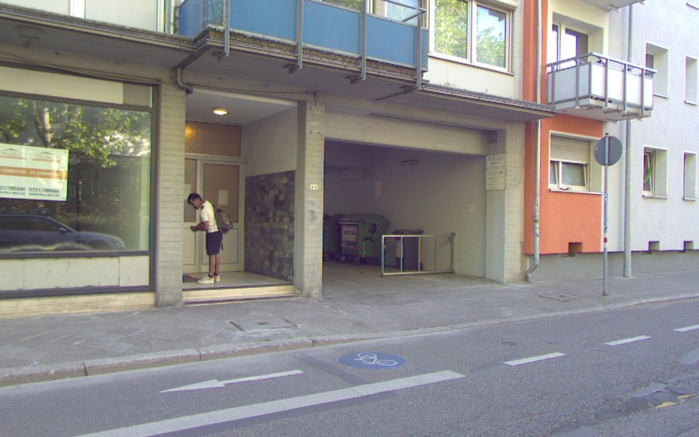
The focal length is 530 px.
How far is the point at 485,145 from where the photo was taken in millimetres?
12858

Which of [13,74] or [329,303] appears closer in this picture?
[13,74]

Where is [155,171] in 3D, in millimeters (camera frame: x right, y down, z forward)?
(-2957, -683, 7890)

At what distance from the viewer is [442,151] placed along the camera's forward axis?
14.2 meters

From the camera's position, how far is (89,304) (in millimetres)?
7398

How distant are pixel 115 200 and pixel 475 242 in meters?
8.29

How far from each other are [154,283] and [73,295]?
1.15m

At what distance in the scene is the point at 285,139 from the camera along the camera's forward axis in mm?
9850

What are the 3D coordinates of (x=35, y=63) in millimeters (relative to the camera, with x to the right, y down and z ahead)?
(-4317, -2047, 6979)

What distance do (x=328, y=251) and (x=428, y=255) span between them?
4.14 m

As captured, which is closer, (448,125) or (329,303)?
(329,303)

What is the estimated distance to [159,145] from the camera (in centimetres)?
790

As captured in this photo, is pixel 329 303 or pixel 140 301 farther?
pixel 329 303

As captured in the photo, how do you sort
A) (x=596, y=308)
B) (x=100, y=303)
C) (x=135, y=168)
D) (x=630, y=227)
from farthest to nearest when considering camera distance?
(x=630, y=227) > (x=596, y=308) > (x=135, y=168) > (x=100, y=303)

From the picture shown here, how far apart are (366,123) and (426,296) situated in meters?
3.53

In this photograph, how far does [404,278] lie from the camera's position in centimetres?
1165

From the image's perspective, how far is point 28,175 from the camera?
7.03 metres

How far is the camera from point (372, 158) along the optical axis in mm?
16541

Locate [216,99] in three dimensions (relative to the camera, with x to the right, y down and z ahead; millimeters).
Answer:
(-2369, -2035, 9313)

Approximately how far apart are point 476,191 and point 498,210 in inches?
36.3

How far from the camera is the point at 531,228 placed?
12591 mm

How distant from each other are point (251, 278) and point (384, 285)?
2629 mm

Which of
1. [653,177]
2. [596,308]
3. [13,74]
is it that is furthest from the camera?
[653,177]
